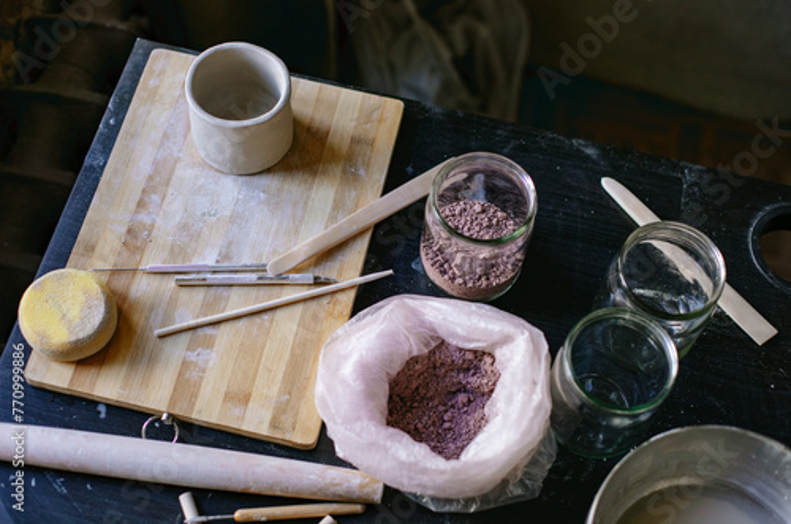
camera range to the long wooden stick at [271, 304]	37 inches
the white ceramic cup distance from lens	40 inches
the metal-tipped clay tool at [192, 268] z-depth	38 inches
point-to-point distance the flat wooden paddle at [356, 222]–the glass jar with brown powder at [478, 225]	4 inches
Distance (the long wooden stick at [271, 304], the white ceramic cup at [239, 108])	7 inches
